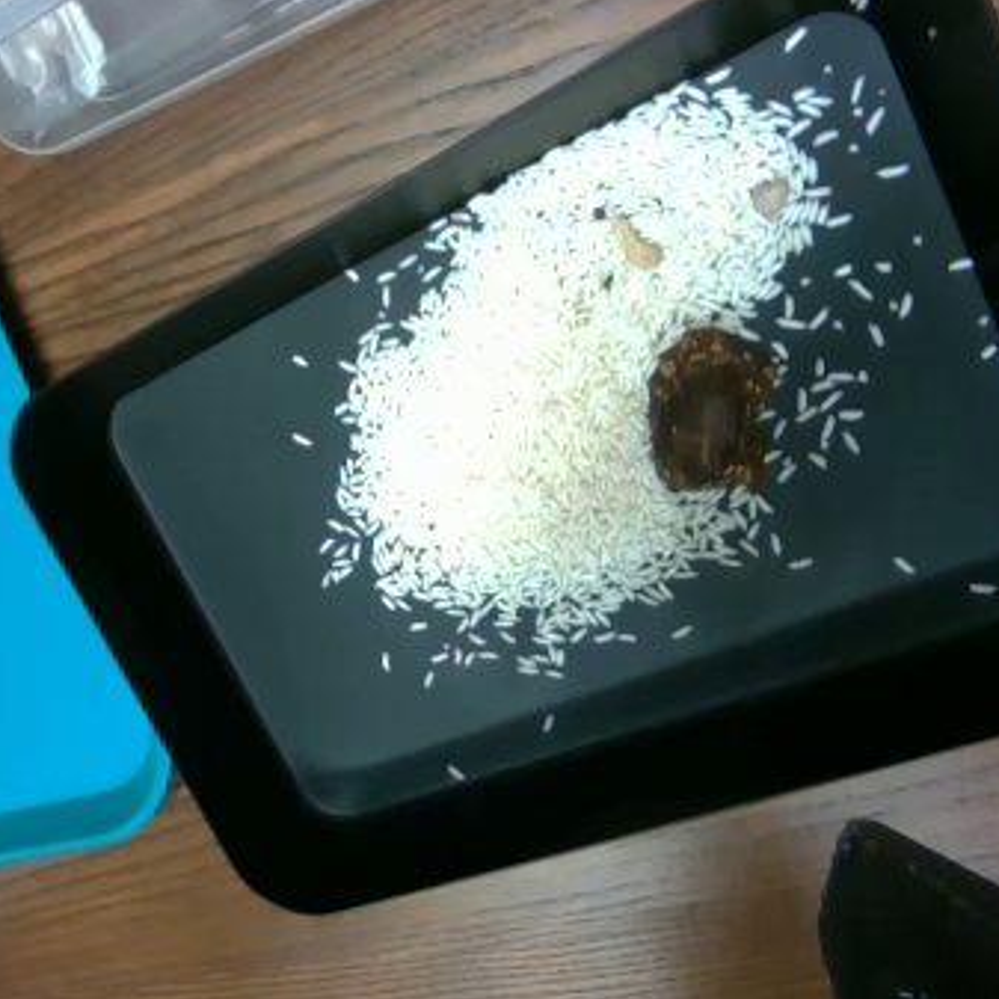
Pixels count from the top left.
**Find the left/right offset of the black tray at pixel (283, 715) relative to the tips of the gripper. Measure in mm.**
Close to 28 mm to the left.

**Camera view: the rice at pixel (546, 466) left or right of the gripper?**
That's right.

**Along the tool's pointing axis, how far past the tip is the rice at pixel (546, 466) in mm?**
That'd be 191 mm.

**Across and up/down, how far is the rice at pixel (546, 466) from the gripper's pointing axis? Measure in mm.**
Shift 53 mm to the right and 32 mm down.

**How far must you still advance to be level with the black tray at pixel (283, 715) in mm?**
203 mm along the approach axis.

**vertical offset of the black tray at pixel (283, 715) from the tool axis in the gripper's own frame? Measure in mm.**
Move 130 mm down.

